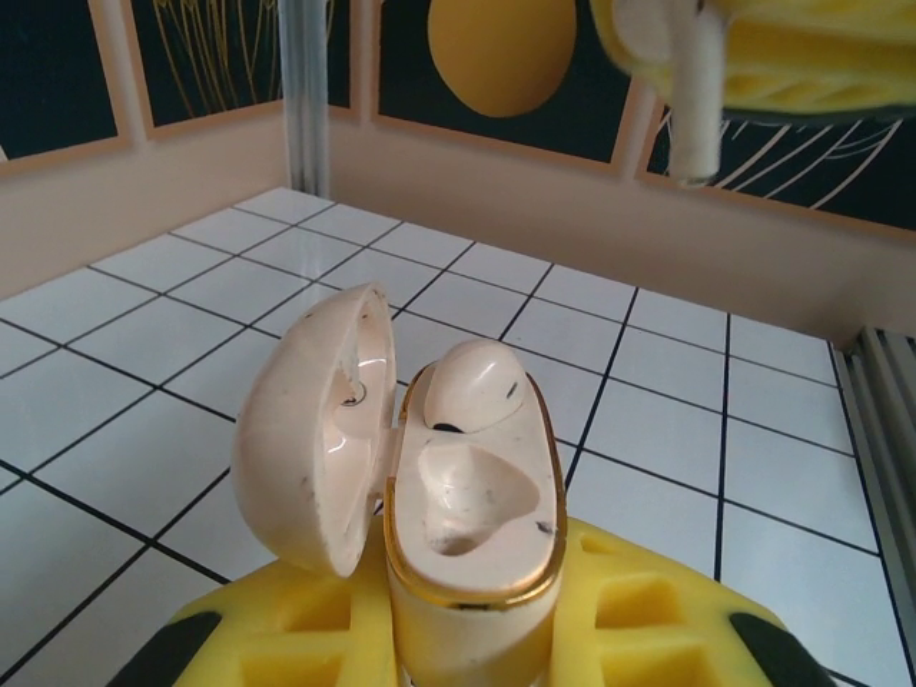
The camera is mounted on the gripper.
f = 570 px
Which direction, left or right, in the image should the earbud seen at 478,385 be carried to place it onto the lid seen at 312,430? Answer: Left.
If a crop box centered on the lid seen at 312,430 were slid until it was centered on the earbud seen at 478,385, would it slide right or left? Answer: Right.
